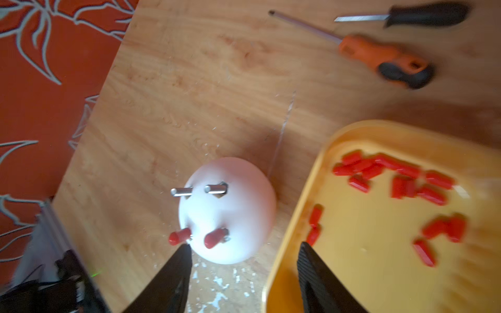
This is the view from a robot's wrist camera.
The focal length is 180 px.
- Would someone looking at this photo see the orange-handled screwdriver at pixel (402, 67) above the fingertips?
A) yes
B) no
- A
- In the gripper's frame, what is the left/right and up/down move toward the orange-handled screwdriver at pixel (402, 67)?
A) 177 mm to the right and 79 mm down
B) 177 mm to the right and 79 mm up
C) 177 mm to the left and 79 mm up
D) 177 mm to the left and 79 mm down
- B
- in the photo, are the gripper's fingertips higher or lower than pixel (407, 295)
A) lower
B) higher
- B
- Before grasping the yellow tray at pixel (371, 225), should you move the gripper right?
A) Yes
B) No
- A
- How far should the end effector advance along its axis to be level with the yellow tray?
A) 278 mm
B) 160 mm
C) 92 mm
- C
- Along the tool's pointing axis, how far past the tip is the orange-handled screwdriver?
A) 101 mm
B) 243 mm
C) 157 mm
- C
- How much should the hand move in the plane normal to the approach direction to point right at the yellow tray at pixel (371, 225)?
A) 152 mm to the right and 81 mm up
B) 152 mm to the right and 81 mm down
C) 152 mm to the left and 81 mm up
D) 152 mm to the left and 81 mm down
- B
